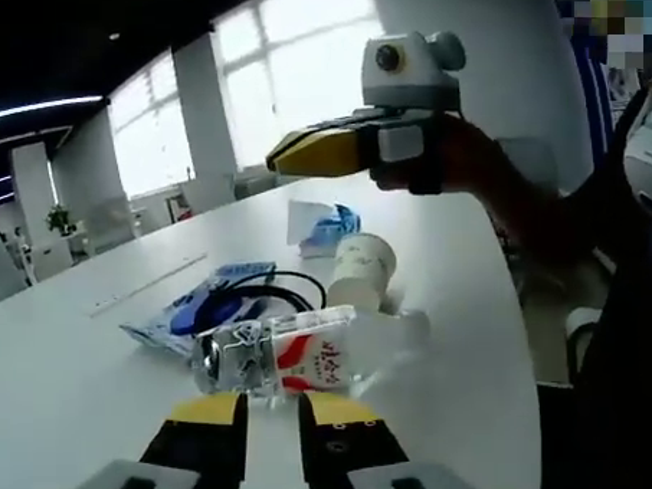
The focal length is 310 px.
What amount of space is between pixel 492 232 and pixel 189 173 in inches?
141.68

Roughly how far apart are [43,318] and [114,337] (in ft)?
0.91

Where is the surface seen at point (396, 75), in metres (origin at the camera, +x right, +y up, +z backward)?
(0.063, 0.139, -0.221)

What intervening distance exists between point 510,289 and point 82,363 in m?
0.51

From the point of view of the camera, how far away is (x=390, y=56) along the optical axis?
0.22 meters

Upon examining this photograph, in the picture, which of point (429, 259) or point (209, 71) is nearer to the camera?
point (429, 259)

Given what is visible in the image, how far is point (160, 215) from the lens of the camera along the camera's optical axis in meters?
3.58

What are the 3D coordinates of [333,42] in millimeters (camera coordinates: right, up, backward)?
(126, 1756, -2242)

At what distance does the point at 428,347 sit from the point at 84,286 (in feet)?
2.31

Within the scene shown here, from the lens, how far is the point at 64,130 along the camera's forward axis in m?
3.92

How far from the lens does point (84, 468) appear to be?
0.399 feet

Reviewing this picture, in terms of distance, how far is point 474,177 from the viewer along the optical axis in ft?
0.81

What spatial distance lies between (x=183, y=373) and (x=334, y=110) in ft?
8.48

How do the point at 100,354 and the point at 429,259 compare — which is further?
the point at 429,259

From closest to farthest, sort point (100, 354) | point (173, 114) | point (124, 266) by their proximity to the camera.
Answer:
point (100, 354) < point (124, 266) < point (173, 114)

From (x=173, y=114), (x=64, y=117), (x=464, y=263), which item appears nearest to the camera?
(x=464, y=263)

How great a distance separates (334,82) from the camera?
2.38 metres

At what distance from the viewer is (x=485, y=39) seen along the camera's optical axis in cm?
168.9

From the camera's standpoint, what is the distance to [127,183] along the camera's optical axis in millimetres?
3988

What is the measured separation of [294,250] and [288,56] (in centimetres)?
259.4

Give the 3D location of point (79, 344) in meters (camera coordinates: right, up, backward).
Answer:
(-0.329, -0.137, -0.297)

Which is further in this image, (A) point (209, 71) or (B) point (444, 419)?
(A) point (209, 71)

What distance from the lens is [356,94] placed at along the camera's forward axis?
2.35 m
